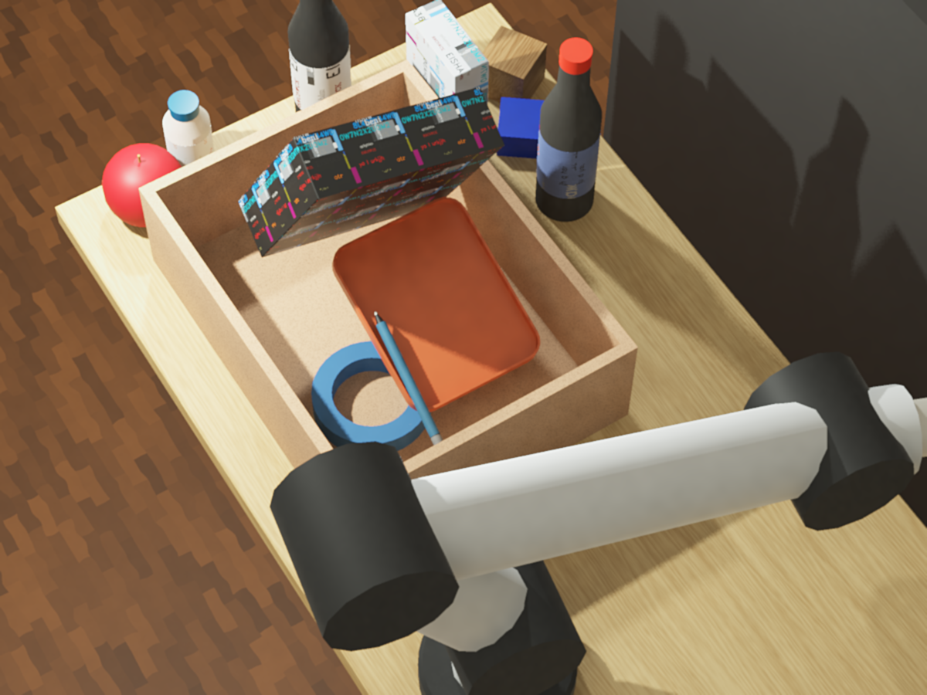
From this vantage point, how far off is the pen located at (408, 380)?
198 cm.
Given 100 cm, is point (481, 80) nearer the camera than that?
No.
Of the bottle located at (568, 138) and point (222, 116), which is a longer way from the camera?
Point (222, 116).
